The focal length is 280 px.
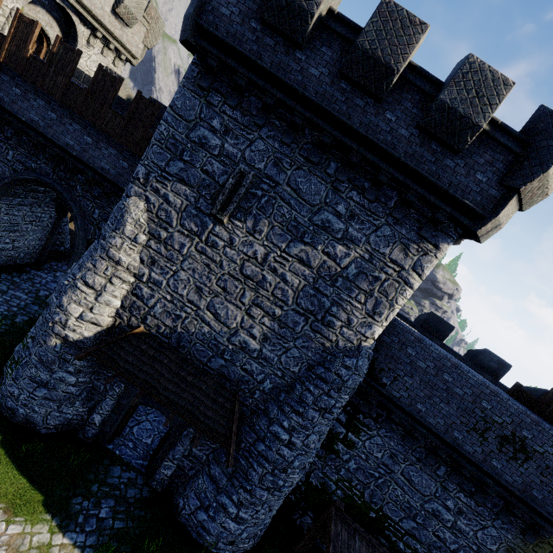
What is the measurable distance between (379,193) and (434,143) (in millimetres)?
1823

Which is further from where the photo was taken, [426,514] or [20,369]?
[426,514]

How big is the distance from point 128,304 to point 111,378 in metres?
2.51

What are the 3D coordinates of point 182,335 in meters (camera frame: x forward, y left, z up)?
(9.84, 3.34, -2.11)

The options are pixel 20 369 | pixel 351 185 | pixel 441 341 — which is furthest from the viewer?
pixel 441 341

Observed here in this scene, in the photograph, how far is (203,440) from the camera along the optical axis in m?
10.4

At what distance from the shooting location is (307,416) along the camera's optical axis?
9.30 m

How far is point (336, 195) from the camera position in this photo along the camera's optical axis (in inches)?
335

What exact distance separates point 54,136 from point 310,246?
12.4 meters

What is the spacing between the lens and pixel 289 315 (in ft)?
30.5

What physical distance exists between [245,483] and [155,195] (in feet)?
33.8

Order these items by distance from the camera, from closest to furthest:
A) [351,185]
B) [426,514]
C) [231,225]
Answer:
[351,185]
[231,225]
[426,514]

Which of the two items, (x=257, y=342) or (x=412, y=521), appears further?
(x=412, y=521)

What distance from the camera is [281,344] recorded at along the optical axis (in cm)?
947

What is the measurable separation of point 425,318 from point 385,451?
651 cm

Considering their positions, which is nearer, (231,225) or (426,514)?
(231,225)

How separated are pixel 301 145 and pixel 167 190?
4.57m

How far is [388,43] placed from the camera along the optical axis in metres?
6.85

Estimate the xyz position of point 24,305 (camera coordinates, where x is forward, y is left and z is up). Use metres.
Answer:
(14.60, 13.30, -1.53)

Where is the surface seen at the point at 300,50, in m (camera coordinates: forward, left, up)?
(7.55, -0.65, 6.17)

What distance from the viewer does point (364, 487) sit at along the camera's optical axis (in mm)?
11508

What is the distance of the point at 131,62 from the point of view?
1788cm

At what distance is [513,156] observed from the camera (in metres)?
7.38
